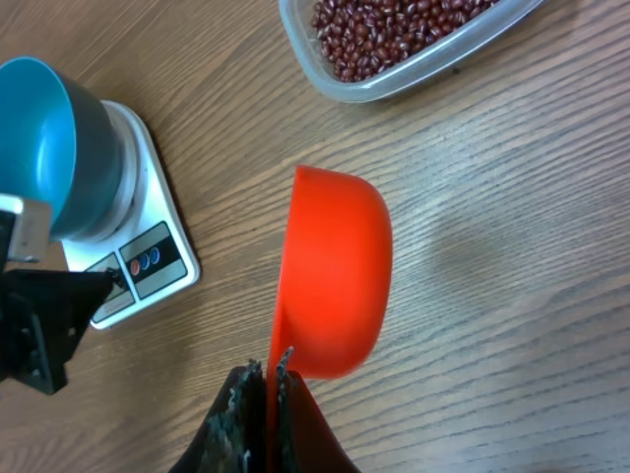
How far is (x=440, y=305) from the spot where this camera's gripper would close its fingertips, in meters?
0.233

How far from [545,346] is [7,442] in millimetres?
621

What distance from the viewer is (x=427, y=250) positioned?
310 mm

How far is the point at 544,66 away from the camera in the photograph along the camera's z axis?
0.283 meters

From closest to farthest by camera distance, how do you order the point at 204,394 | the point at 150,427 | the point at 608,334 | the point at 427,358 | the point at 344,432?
the point at 608,334 → the point at 427,358 → the point at 344,432 → the point at 204,394 → the point at 150,427

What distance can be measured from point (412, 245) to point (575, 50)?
15.6 cm

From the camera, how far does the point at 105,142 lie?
34.4 cm

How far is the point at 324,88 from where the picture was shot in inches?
10.51

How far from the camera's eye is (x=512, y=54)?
0.951 ft

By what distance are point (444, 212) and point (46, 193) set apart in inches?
15.13

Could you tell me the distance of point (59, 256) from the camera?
47.1cm

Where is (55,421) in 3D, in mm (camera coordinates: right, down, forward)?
(-305, 218, 473)

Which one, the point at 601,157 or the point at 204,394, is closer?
the point at 601,157

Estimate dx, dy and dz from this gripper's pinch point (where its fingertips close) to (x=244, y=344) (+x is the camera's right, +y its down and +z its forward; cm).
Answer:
(-5.3, 6.1, 27.6)

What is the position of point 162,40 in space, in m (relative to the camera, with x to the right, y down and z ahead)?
(-0.153, -0.197, 0.411)

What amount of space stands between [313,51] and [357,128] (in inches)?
2.87

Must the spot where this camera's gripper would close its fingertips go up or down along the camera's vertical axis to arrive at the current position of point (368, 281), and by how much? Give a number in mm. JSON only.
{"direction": "up", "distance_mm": 24}

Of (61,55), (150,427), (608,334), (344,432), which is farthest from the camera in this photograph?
(61,55)

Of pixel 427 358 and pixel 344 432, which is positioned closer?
pixel 427 358

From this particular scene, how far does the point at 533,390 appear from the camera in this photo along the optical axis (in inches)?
11.18

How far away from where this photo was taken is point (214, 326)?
384 mm

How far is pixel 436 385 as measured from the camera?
1.009ft

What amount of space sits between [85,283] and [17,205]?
0.092 meters

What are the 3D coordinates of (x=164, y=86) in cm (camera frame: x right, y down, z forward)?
(-14.9, -14.9, 40.9)

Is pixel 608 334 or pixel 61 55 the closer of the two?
pixel 608 334

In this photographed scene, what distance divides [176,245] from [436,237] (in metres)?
0.222

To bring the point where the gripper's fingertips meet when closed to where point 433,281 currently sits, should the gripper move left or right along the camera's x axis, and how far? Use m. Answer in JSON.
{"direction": "right", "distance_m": 0.092}
